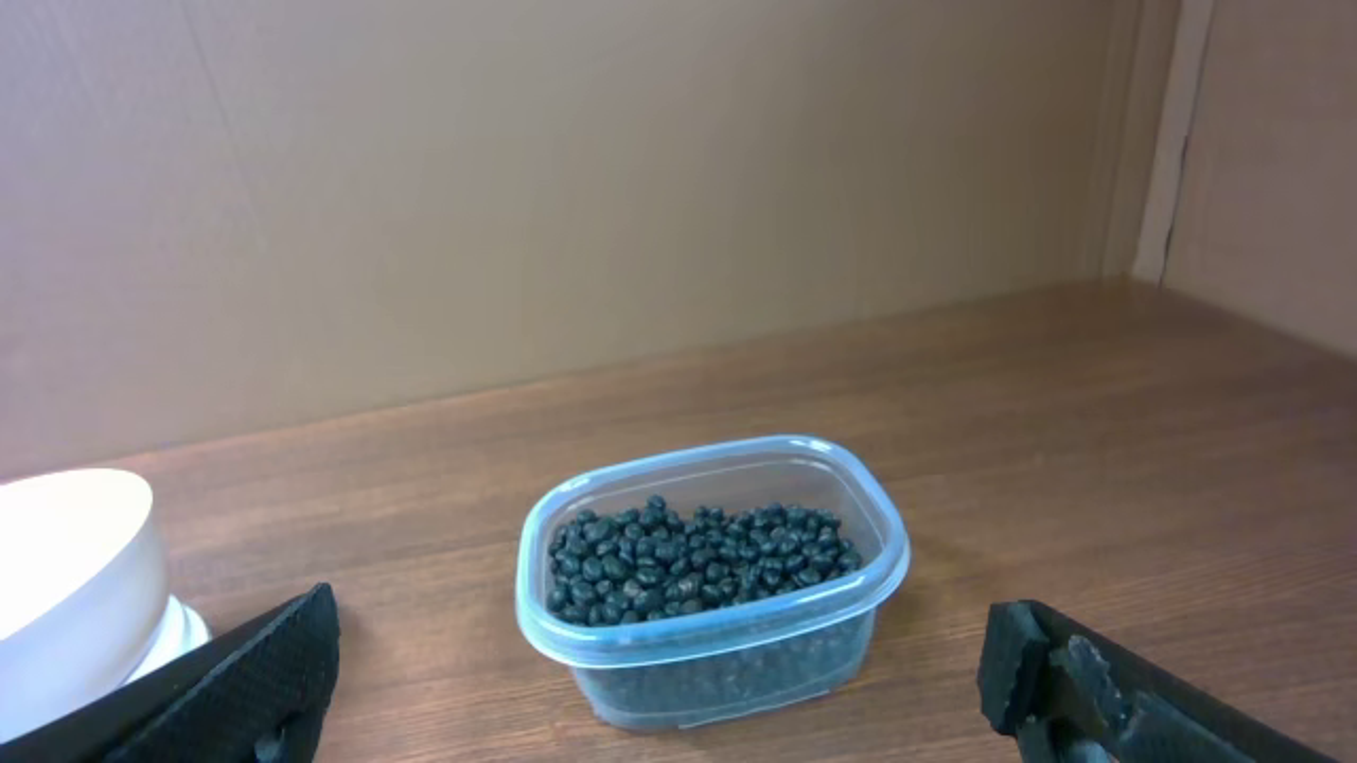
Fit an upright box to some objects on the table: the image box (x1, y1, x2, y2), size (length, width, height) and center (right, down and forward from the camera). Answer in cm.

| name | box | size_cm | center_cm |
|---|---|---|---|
| clear plastic container | [515, 437, 910, 731] | [15.6, 11.6, 7.3] | [1.6, 9.5, 30.8] |

